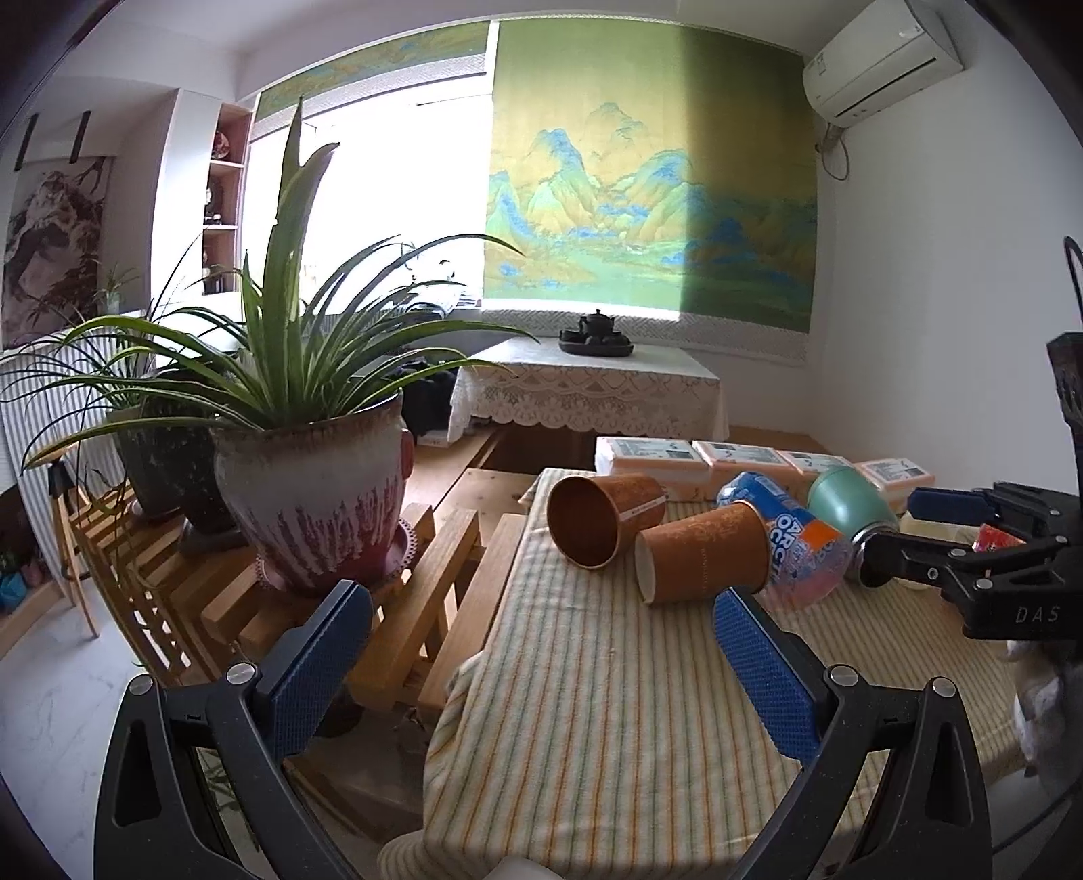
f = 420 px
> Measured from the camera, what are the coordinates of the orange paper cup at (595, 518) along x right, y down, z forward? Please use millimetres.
(42, 47, 337)
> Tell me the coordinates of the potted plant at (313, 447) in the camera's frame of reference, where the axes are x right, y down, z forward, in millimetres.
(-140, -8, 225)
